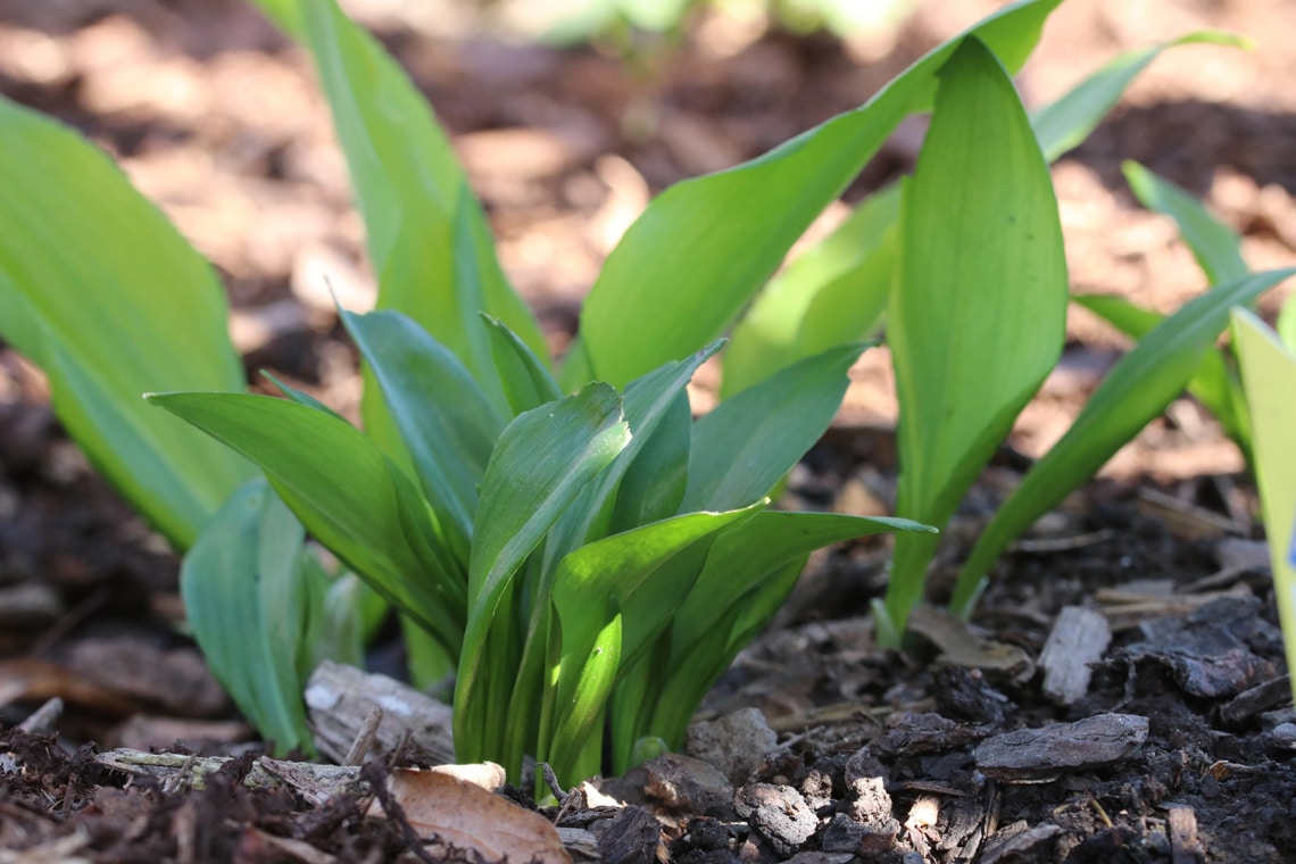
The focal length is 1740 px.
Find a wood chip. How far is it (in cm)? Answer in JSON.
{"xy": [1062, 748], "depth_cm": 39.2}
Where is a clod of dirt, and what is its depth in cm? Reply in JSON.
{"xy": [688, 787], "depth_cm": 39.9}
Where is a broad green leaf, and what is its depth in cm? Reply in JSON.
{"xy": [968, 302], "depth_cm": 43.3}
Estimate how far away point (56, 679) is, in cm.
53.9
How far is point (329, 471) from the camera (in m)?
0.39
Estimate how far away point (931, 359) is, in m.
0.45
